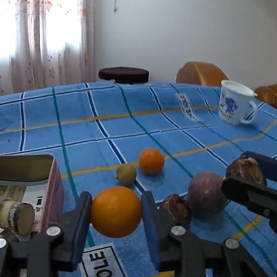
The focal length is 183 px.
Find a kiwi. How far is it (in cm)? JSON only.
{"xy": [126, 175], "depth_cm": 21.8}
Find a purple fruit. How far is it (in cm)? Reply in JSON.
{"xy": [206, 196], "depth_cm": 15.9}
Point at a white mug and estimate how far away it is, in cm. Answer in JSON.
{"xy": [235, 105], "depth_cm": 37.5}
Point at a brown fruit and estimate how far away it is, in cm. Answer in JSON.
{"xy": [176, 209], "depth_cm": 16.4}
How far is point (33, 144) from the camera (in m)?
0.304
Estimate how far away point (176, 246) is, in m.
0.070
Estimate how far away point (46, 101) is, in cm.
37.0
